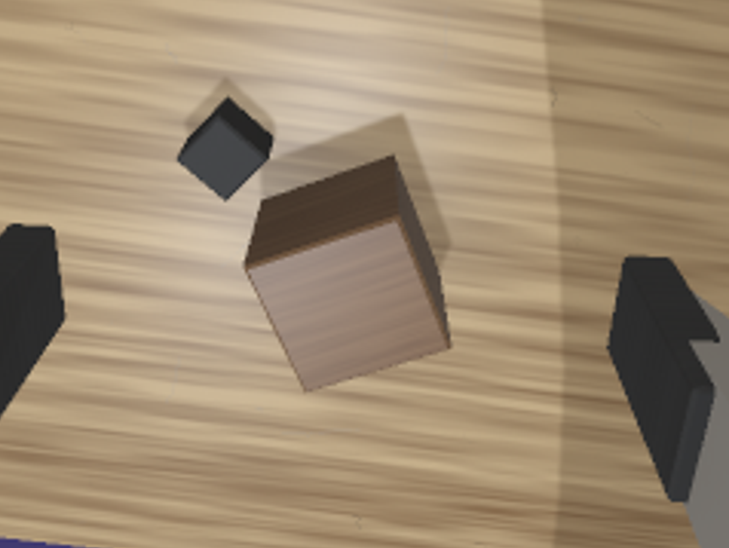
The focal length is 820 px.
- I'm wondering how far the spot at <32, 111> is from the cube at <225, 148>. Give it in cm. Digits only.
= 6.6
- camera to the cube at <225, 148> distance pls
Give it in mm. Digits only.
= 235
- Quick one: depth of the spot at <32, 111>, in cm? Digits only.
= 25.0
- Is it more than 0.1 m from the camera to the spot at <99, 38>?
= yes
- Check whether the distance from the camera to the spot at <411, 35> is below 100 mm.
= no
